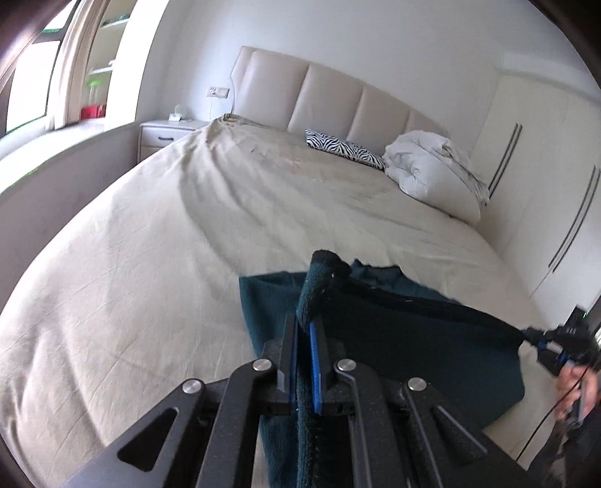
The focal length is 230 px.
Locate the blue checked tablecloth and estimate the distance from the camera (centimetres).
No blue checked tablecloth in view.
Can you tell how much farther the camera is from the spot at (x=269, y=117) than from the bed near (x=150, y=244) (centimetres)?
112.8
